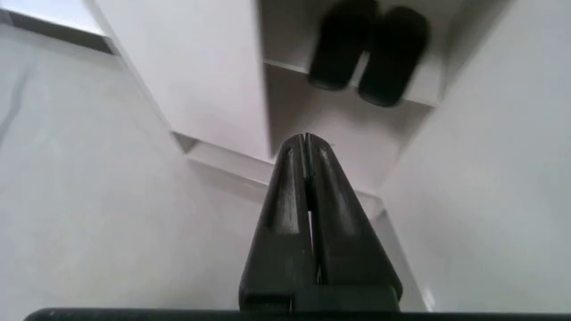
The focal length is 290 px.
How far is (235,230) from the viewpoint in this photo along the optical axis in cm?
80.5

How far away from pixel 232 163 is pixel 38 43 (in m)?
0.97

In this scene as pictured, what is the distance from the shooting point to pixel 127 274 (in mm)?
773

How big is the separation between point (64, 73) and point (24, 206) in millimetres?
526

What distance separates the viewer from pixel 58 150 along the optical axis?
0.98 meters

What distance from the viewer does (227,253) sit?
0.78 meters

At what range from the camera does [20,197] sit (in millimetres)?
895

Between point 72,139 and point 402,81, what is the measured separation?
105.3cm

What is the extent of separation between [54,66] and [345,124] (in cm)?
113.2

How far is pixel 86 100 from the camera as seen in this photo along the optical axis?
3.530ft

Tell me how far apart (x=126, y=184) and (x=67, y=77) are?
0.56 m

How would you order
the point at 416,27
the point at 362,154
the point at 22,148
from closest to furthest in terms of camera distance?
the point at 416,27 < the point at 362,154 < the point at 22,148

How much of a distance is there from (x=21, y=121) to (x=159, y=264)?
79.2cm

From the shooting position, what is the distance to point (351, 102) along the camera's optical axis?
793 millimetres

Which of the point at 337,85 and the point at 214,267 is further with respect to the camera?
the point at 214,267

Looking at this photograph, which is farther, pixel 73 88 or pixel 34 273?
pixel 73 88

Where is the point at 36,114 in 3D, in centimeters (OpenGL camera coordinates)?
(-90.4, 16.2, -106.7)

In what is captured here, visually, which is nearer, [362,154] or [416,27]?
[416,27]

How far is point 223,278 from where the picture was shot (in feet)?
2.48

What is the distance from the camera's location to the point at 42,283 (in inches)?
30.55

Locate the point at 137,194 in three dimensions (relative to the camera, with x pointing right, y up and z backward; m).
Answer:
(-0.433, -0.109, -0.873)

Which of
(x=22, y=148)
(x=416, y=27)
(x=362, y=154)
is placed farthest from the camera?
(x=22, y=148)

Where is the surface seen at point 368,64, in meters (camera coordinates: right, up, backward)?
(0.151, 0.164, -0.507)
